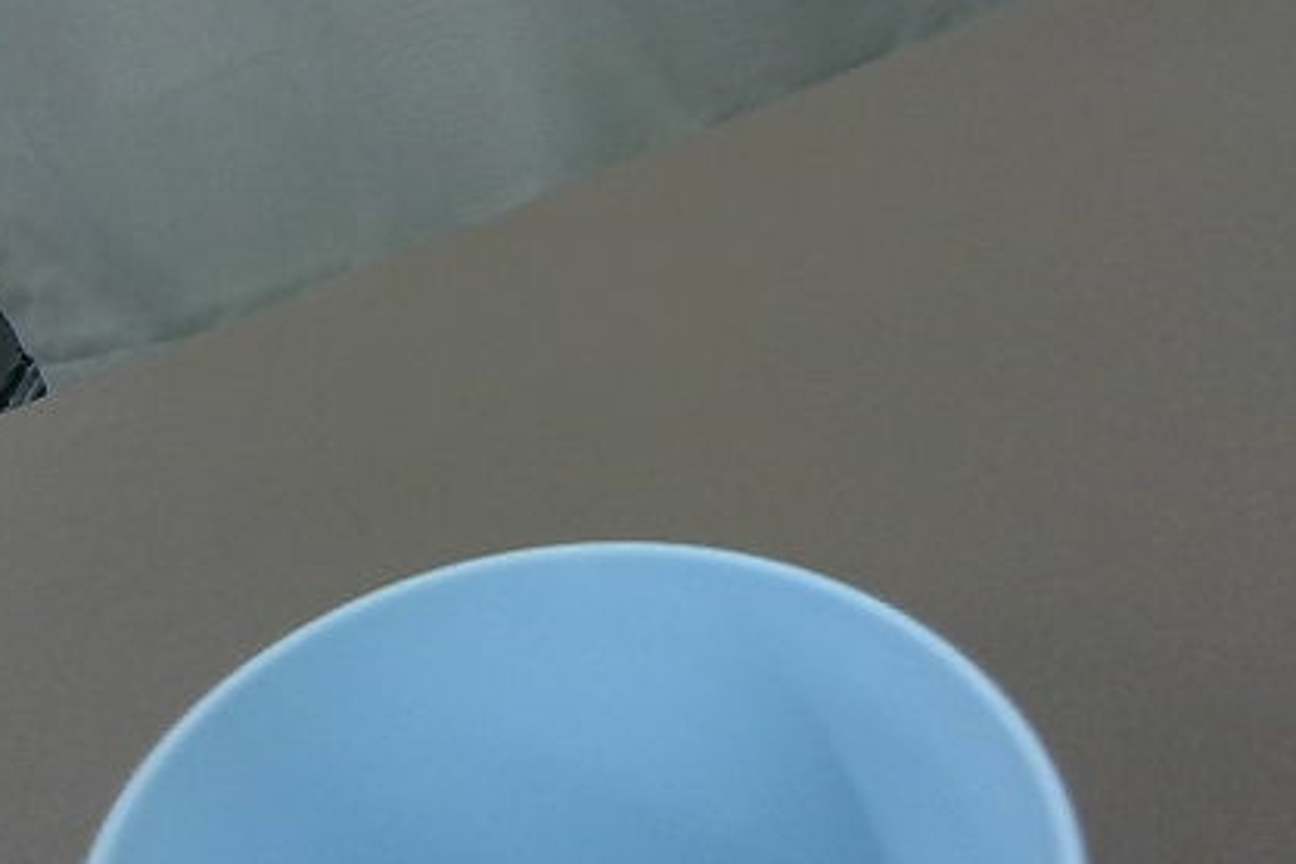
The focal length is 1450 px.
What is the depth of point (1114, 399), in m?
0.271
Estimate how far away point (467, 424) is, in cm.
36.4
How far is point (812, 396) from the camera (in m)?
0.313
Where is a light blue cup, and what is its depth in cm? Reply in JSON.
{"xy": [576, 797], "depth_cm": 16.9}
